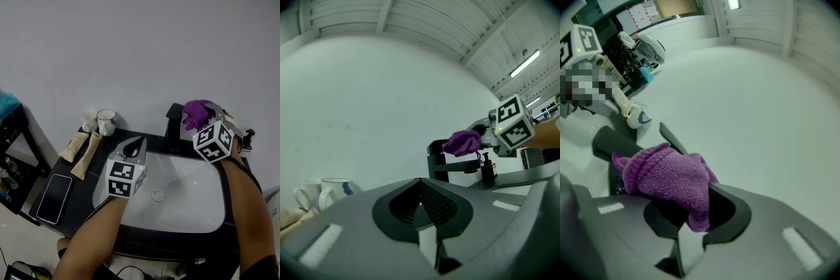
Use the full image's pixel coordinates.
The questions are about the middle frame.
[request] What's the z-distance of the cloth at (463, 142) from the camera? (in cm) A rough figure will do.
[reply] 19 cm
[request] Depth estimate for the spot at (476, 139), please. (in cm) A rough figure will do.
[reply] 18 cm
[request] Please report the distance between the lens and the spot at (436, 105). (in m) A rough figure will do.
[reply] 0.41 m
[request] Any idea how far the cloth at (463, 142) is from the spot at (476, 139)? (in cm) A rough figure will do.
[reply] 4 cm
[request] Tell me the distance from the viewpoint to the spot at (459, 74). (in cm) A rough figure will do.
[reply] 88 cm
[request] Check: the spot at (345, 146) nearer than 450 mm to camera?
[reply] yes
